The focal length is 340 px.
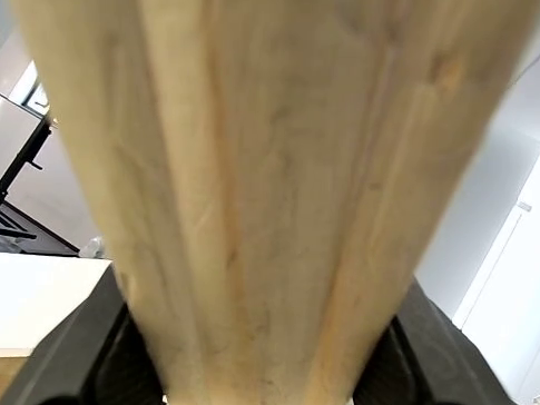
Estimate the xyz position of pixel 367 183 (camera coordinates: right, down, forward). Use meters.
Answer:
(0.016, -0.003, 0.054)

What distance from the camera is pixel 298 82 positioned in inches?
1.87

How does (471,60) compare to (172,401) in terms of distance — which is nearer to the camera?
(471,60)

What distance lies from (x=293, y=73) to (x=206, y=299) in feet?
0.13

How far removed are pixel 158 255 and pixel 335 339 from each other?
3.6 centimetres

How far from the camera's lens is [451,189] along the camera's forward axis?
54 mm

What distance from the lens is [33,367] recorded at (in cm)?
5.8

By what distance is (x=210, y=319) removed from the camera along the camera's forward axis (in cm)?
5.9

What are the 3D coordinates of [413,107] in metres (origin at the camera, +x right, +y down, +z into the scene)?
(0.020, -0.013, 0.049)

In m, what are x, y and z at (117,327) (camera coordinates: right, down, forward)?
(-0.028, 0.023, 0.062)

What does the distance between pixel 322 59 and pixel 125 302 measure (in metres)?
0.06

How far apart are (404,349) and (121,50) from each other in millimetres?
66

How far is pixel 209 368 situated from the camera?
65 mm

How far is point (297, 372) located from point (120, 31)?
0.213 feet

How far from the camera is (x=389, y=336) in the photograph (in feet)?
0.21

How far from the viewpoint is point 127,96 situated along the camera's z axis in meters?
0.05

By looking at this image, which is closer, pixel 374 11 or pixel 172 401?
pixel 374 11

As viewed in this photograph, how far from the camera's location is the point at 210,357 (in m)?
0.06

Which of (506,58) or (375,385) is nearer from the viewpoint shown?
(506,58)

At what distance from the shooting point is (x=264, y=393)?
6.8 centimetres
